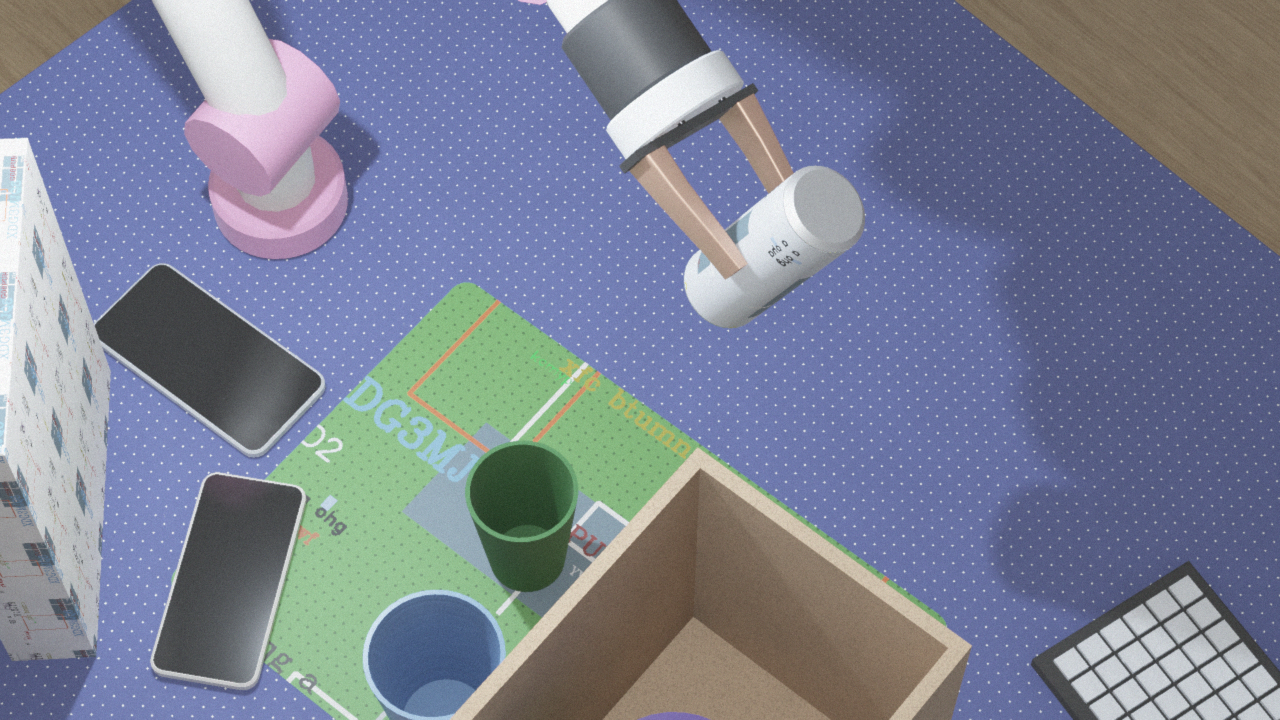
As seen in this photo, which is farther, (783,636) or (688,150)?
(688,150)

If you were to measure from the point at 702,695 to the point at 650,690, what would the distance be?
0.034 m

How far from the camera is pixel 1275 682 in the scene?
171.2 centimetres

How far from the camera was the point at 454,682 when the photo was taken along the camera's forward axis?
172.5cm

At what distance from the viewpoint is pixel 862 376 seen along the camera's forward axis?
6.043ft

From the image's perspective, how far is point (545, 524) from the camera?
1774 millimetres

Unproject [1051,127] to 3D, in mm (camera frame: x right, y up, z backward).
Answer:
(302, 171, -1944)

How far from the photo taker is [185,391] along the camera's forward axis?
182.6cm

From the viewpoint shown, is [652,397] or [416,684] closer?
[416,684]

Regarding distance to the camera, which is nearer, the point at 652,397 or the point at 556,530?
the point at 556,530

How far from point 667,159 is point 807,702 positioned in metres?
0.400

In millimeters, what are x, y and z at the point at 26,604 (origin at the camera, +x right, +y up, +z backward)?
(-385, -153, -1660)

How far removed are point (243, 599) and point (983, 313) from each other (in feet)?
1.812

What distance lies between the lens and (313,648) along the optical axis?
174.1cm

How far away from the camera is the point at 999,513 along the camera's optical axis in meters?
1.790

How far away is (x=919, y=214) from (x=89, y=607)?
0.647m

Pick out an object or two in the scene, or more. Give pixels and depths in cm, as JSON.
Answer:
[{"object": "phone", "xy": [209, 360], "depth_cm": 183.8}, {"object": "cup", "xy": [523, 508], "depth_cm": 176.3}]

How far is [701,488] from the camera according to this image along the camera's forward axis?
5.188 ft
